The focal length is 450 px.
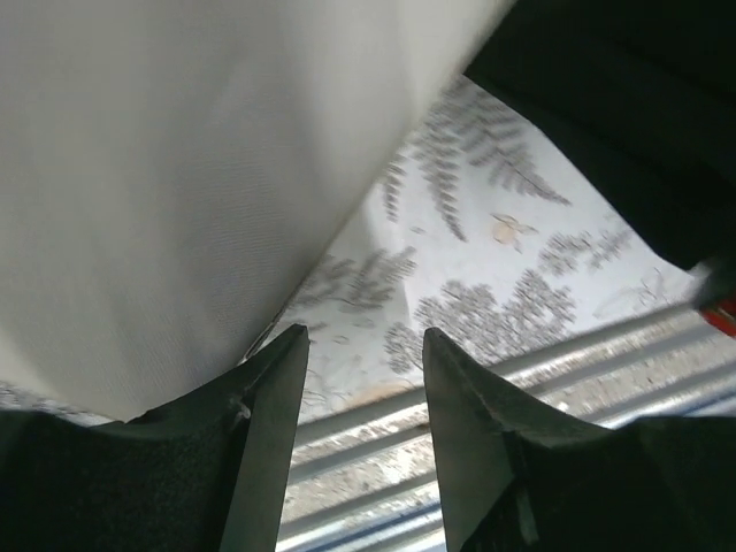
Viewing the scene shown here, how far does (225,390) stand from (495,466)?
0.054 meters

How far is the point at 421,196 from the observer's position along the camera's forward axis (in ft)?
0.501

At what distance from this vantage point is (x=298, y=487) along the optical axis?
0.618 feet

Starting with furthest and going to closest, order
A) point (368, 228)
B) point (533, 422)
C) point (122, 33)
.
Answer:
point (368, 228)
point (122, 33)
point (533, 422)

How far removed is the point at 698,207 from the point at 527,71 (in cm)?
4.9

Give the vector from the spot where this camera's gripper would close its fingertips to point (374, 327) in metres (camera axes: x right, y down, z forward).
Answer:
(0.005, -0.002, 0.019)

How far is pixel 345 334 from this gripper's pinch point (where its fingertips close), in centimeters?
1.8

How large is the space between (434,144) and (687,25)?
0.078 m

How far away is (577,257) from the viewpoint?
178 millimetres

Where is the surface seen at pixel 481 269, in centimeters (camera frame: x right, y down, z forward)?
(4.2, -0.5, 16.9)

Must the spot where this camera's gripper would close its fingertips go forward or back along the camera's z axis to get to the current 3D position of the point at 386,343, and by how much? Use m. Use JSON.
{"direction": "forward", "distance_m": 0.023}

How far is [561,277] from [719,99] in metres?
0.104

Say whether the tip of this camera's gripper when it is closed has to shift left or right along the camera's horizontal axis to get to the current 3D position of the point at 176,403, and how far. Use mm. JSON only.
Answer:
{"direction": "left", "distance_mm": 33}

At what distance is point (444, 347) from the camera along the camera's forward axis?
0.405 ft

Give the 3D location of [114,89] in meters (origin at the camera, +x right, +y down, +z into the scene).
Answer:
(-0.066, -0.049, 0.113)

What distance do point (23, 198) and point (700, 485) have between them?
15.5 centimetres

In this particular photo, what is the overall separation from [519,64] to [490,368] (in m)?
0.122

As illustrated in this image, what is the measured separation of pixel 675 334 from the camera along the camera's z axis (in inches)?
8.21

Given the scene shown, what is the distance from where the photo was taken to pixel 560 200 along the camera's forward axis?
166 mm

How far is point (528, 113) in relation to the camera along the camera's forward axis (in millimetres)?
115

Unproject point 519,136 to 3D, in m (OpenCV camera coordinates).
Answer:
(0.051, -0.050, 0.153)

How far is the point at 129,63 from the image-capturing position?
0.111 m

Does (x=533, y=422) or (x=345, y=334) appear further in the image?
(x=345, y=334)

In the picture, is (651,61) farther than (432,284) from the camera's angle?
No

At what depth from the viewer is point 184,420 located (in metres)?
0.073

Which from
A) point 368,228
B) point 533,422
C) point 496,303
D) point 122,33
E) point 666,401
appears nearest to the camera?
point 533,422
